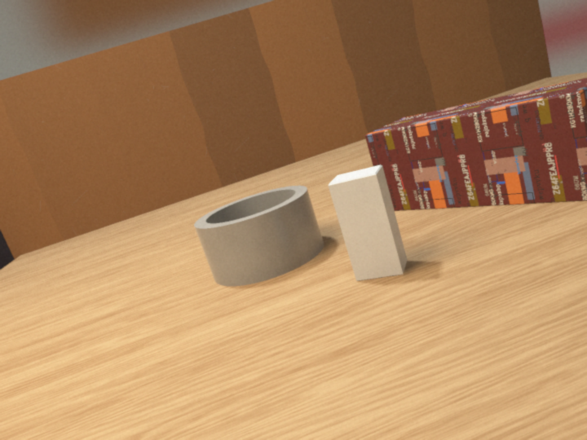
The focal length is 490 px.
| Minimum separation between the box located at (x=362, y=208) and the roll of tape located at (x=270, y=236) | 6 cm |
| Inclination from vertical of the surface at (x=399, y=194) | 0° |
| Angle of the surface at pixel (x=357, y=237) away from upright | 0° |
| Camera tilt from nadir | 76° |
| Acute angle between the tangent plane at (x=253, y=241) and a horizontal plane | 90° |
